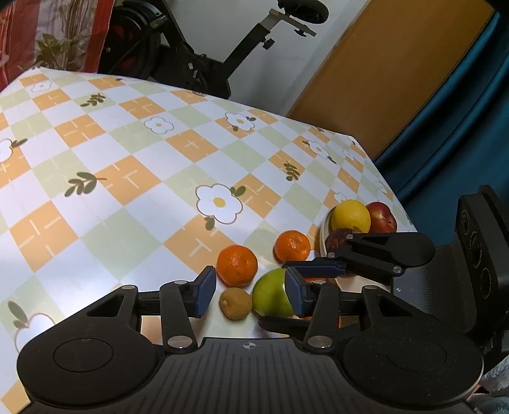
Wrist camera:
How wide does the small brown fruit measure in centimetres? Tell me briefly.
For the small brown fruit, the width is 2.7 cm.
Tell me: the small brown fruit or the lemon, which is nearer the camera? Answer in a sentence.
Out of the small brown fruit and the lemon, closest to the camera is the small brown fruit.
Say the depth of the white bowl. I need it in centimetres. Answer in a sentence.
In camera coordinates, the white bowl has a depth of 26.9 cm.
